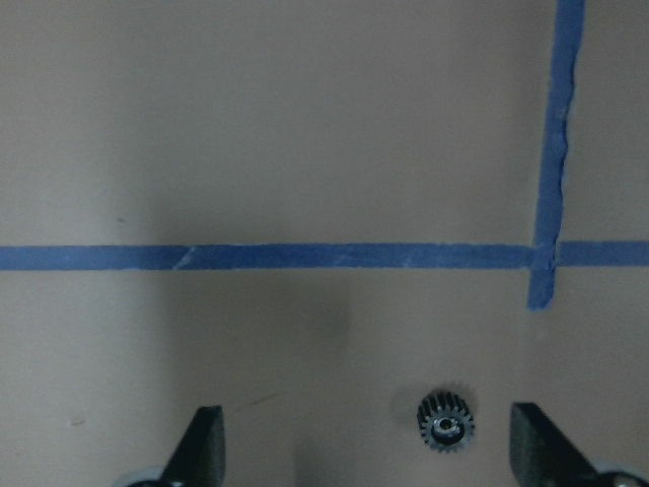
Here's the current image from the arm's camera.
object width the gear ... 21 millimetres
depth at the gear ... 191 millimetres
